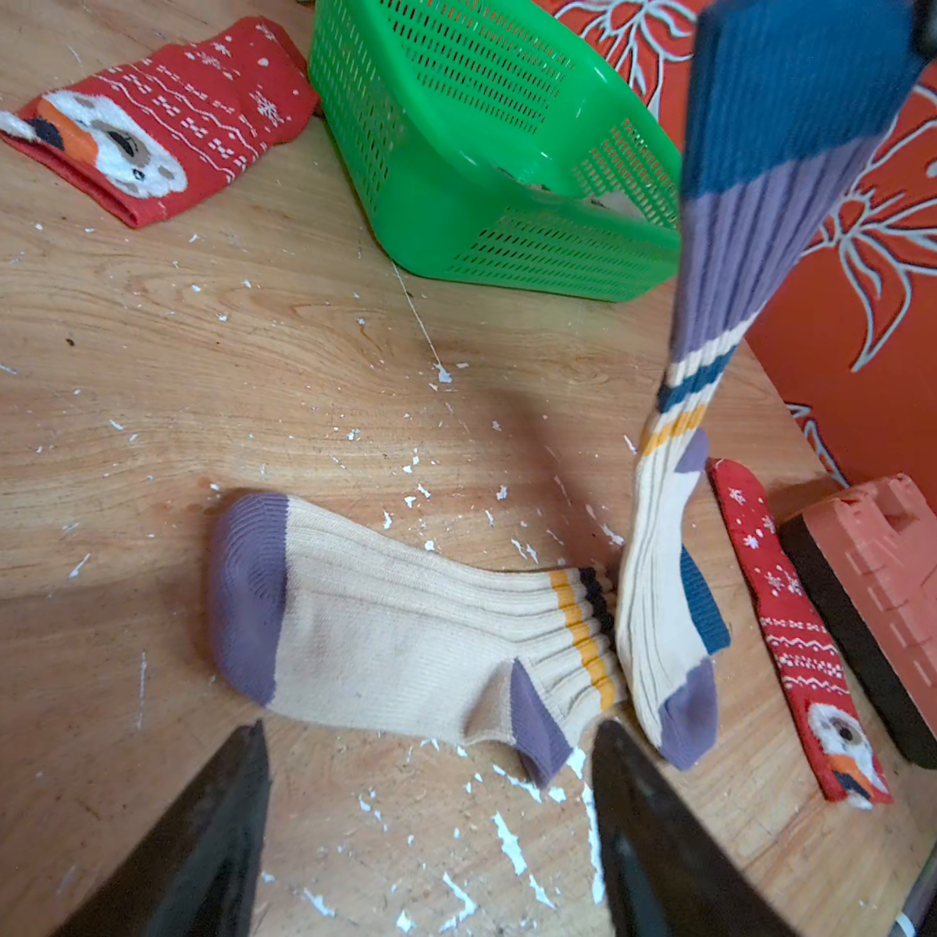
The axial distance from the jaws to the red sock at x=806, y=658 is 0.210 meters.
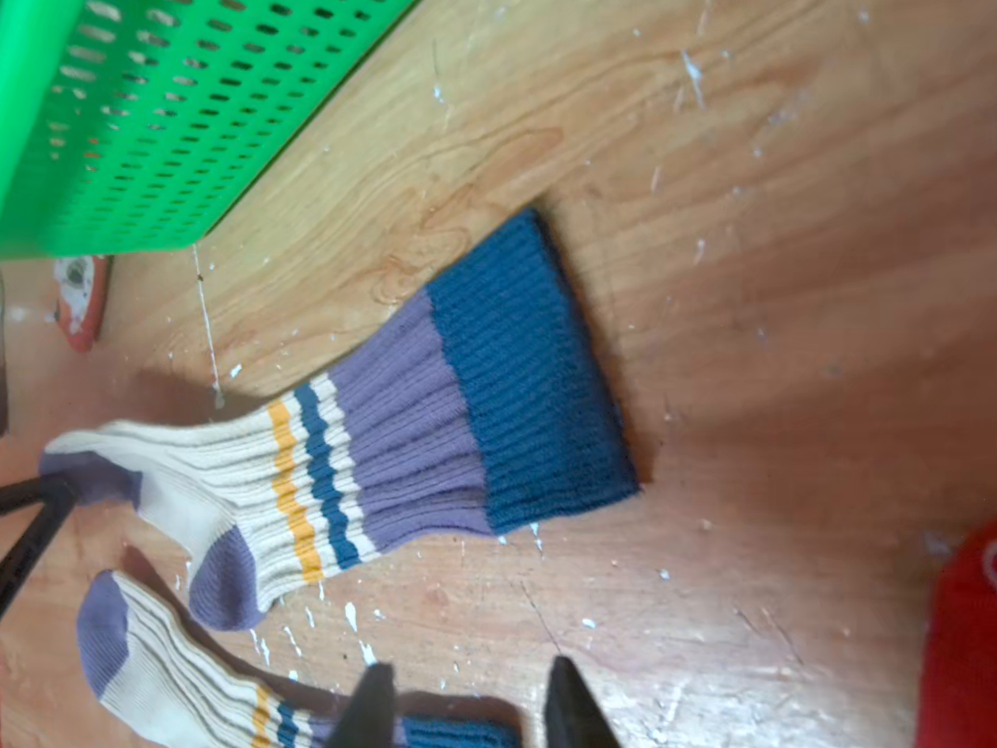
The axial distance from the jaws to the green basket at x=111, y=63 is 0.095 meters.
